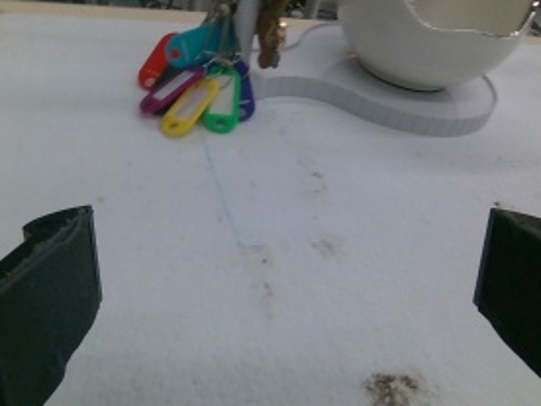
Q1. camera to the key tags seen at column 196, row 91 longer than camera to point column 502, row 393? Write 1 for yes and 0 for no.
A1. 1

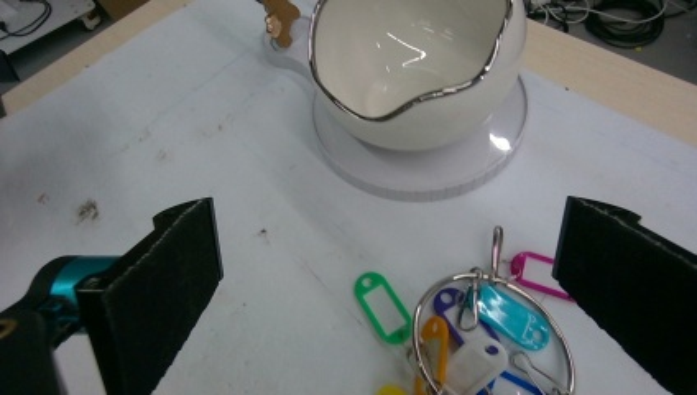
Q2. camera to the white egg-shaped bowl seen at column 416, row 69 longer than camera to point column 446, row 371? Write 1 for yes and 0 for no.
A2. 1

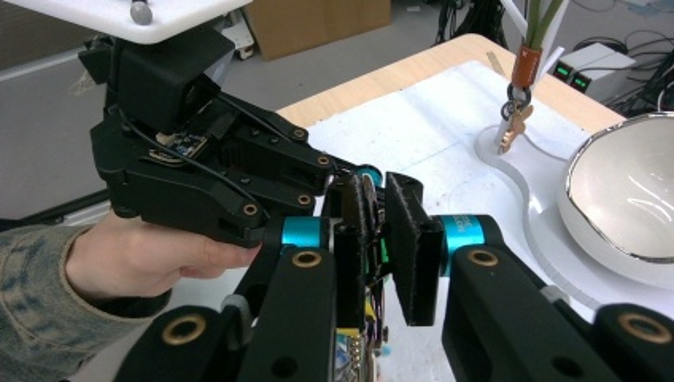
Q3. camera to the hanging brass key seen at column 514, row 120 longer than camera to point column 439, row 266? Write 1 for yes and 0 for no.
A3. 1

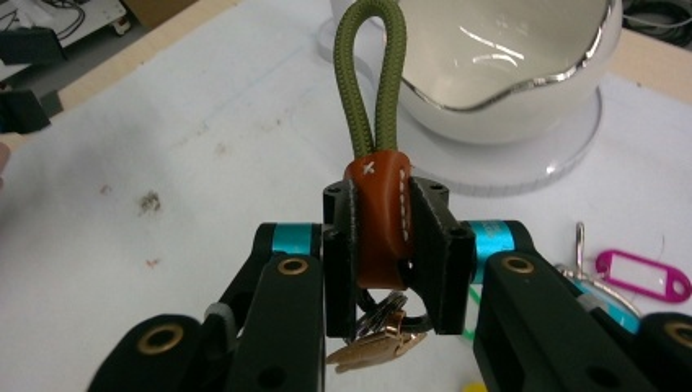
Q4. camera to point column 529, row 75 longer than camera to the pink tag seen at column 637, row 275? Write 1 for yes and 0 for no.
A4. 1

